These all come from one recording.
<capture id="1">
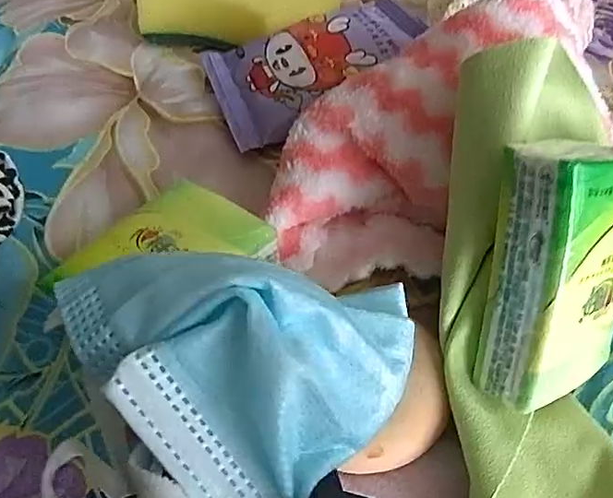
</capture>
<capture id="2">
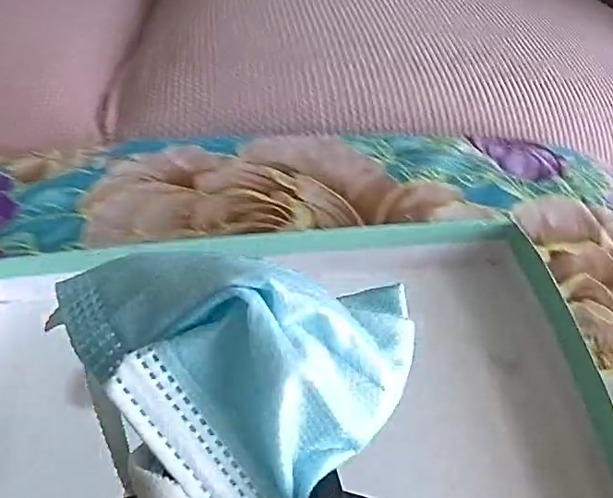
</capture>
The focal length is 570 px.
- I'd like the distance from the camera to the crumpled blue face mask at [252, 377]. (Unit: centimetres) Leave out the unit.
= 9.4
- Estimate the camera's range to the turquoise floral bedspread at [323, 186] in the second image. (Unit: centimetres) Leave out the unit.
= 35.5
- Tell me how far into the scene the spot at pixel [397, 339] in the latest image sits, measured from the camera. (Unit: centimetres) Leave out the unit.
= 10.8
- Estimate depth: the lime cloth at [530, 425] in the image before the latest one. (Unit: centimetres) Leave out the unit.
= 13.3
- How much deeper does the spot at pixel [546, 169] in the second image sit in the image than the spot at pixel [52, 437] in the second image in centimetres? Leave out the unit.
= 16.6
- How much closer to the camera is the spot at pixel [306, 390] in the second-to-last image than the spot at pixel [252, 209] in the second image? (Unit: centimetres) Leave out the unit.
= 24.2
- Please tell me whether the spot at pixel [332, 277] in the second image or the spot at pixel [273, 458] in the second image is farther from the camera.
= spot at pixel [332, 277] in the second image
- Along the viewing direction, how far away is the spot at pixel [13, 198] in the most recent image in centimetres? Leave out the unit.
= 33.5
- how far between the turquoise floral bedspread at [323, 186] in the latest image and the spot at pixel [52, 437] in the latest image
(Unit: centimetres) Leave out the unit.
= 21.8
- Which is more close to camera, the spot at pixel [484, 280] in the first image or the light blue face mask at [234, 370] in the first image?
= light blue face mask at [234, 370] in the first image
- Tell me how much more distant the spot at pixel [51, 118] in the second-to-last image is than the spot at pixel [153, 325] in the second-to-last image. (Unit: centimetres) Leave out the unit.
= 14.9
